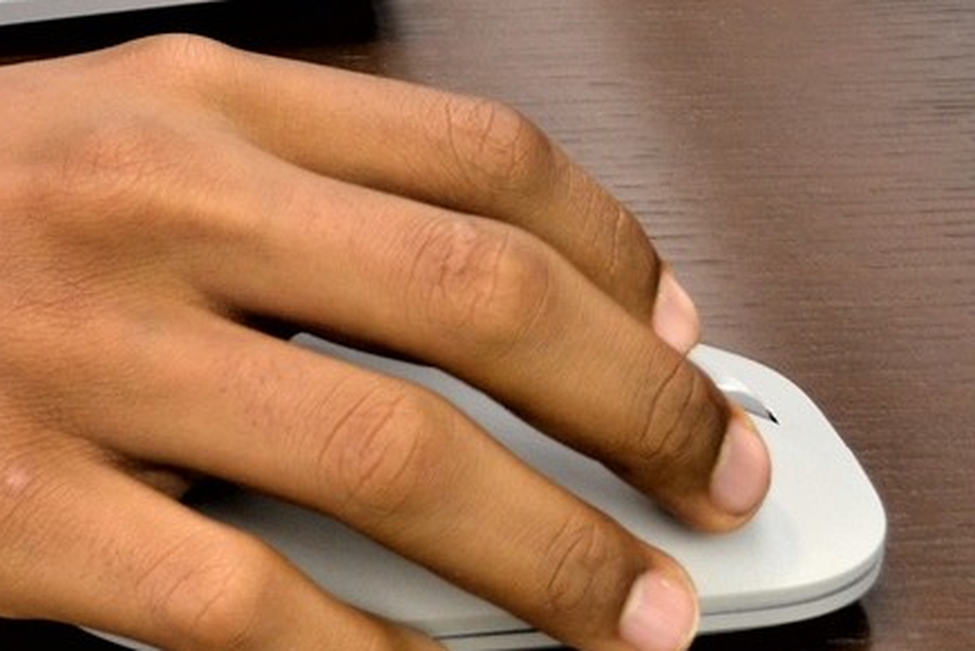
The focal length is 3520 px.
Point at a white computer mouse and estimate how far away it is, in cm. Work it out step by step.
Location: (727, 567)
Edge pixels: (108, 636), (882, 511)
Size in pixels = √((882 - 108)² + (636 - 511)²) = 784 px
Real size ≈ 11.3 cm
Distance = focal length · real size / size in pixels = 3520 · 11.3 / 784 = 50.7 cm
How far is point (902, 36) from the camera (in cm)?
63.8
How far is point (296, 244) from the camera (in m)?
0.511
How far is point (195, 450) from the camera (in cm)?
50.2
